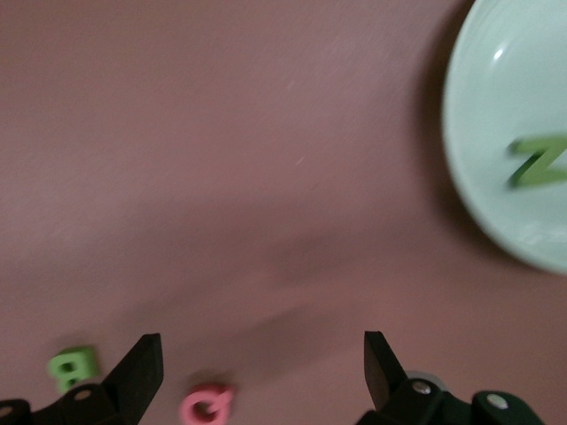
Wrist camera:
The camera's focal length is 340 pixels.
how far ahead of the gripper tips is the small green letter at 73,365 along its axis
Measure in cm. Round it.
6 cm
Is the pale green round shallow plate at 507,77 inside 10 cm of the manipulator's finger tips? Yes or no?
no
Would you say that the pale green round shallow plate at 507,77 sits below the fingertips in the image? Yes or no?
no
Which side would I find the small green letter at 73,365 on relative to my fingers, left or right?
left
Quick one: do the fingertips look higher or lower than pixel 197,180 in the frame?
lower
